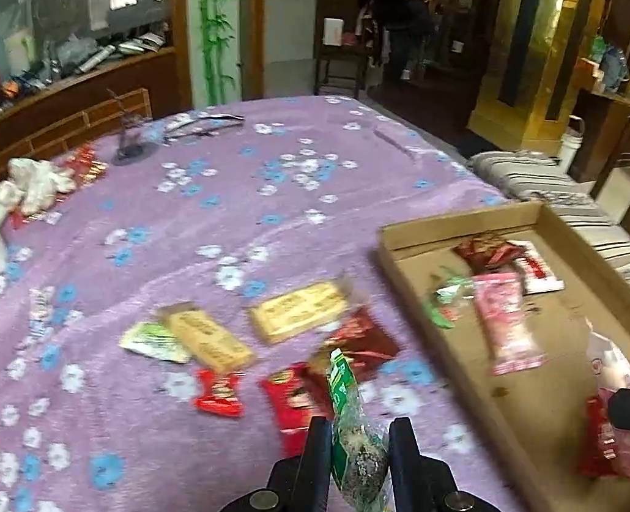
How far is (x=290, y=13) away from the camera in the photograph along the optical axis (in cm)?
383.0

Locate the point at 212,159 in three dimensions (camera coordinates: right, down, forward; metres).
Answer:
(-0.148, -0.142, 0.517)

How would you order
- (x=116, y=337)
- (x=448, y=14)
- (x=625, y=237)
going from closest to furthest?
(x=116, y=337) < (x=625, y=237) < (x=448, y=14)

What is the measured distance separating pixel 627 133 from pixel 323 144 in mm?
886

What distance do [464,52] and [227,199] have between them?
3366mm

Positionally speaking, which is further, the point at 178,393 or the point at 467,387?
the point at 178,393

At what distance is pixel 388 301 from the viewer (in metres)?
0.31

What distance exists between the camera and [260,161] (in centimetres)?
50.5

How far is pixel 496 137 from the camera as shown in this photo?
1995 millimetres

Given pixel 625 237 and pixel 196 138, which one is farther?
pixel 625 237

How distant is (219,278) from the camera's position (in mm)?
328

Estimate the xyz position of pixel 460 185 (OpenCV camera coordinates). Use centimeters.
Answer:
(18.0, -9.6, 44.8)

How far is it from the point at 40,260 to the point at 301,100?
544 millimetres

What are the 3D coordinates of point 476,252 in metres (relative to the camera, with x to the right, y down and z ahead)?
(0.146, -0.007, 0.321)

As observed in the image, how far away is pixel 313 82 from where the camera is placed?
3430 mm

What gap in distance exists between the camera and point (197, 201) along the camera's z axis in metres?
0.43

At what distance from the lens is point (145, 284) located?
321 mm

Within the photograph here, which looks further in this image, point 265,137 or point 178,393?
point 265,137

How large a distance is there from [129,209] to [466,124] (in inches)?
89.55

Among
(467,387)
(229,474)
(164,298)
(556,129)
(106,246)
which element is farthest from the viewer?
(556,129)

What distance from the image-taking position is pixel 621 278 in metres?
0.27

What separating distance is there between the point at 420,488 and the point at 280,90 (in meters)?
3.60

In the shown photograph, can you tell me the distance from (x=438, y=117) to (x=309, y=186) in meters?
2.37
